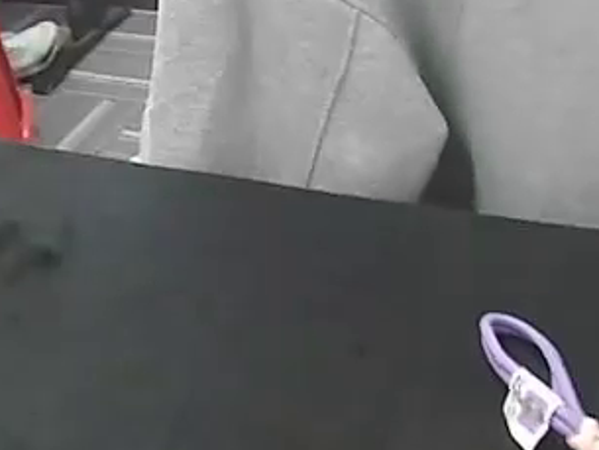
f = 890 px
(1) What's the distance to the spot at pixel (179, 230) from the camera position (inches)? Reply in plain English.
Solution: Seen from the camera, the spot at pixel (179, 230) lies at a depth of 18.3 in.
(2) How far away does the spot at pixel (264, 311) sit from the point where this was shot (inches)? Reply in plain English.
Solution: The camera is separated from the spot at pixel (264, 311) by 17.0 in.
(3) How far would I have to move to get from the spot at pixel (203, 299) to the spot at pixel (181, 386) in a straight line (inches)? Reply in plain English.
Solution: The distance of the spot at pixel (203, 299) from the spot at pixel (181, 386) is about 1.9 in.
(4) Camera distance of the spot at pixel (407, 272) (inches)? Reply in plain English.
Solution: From where the picture was taken, the spot at pixel (407, 272) is about 17.5 in away.
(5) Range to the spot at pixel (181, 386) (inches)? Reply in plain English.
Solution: The spot at pixel (181, 386) is at a depth of 16.0 in.
